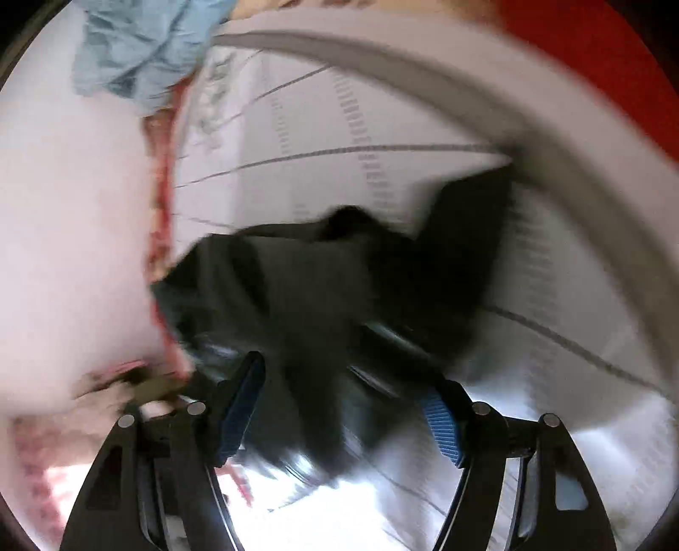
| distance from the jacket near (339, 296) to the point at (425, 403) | 60 mm |
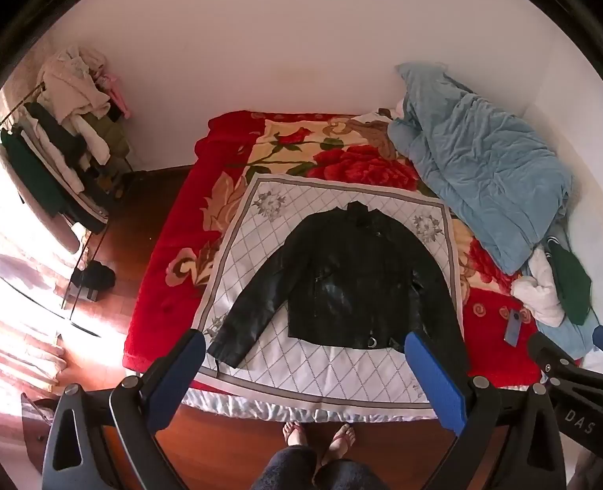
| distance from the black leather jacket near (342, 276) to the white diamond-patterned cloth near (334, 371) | 286 mm |
